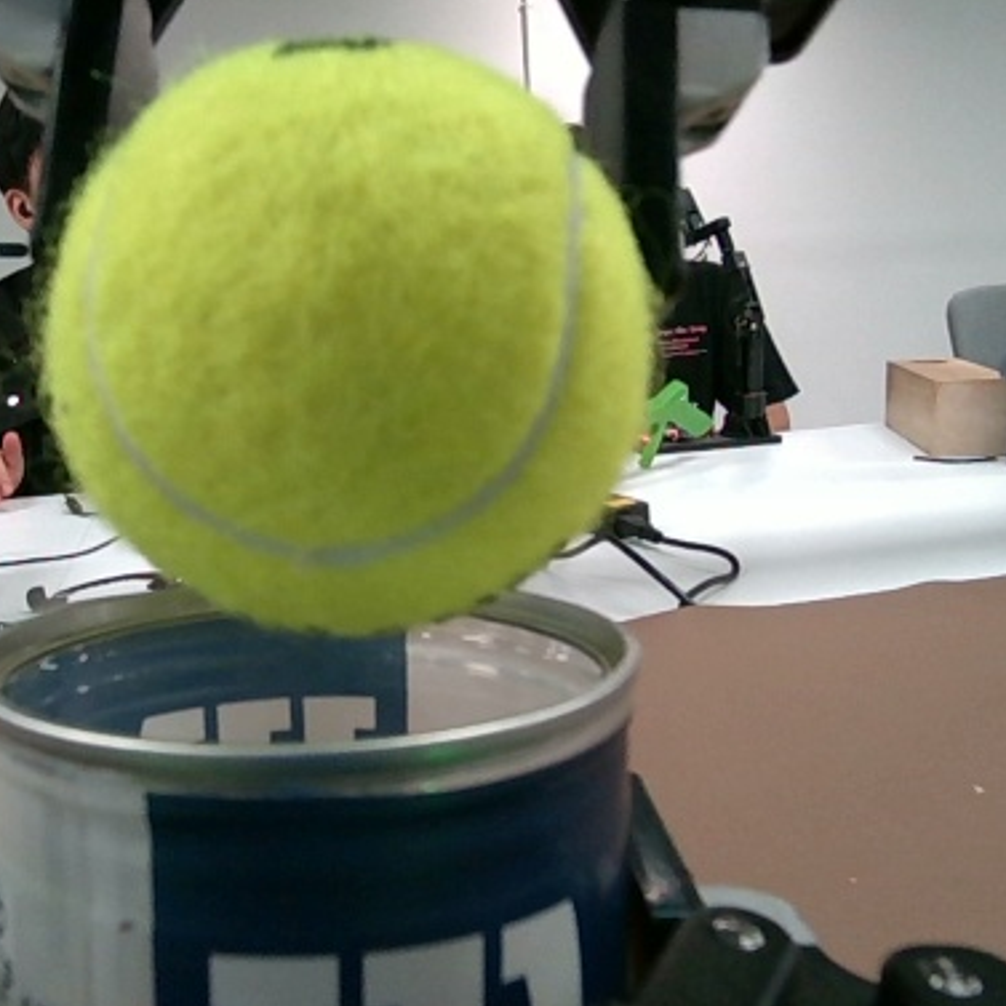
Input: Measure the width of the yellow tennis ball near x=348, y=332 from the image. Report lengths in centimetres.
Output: 5.3
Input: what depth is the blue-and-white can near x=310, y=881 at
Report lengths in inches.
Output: 3.8
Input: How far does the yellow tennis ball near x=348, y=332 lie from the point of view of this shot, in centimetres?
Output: 8.2
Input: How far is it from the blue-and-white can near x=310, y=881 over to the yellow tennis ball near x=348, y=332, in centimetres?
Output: 5.1
